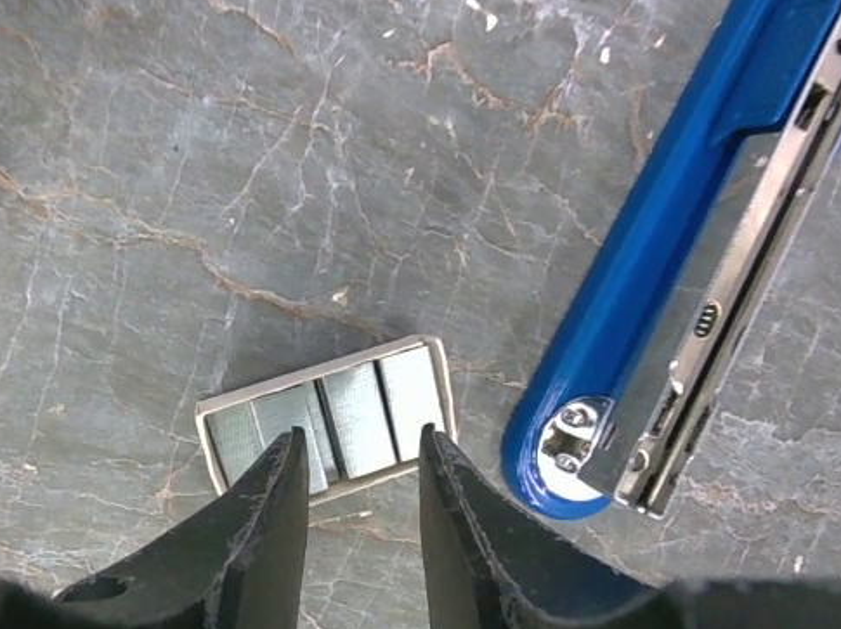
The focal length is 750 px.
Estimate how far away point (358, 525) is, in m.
0.193
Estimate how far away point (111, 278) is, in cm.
16.7
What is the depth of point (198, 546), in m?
0.088
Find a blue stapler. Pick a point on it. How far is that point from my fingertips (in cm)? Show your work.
Where the fingertips would meet: at (362, 447), depth ≈ 15.0 cm
Blue stapler: at (611, 413), depth ≈ 18.2 cm
Ahead = object depth - fingertip depth = 18.2 - 15.0 = 3.2 cm
Right of the fingertips ≈ 6.0 cm
Down from the fingertips ≈ -0.5 cm
Total distance = sqrt(ahead^2 + right^2 + down^2) = sqrt(3.2^2 + 6.0^2 + (-0.5)^2) = 6.8 cm
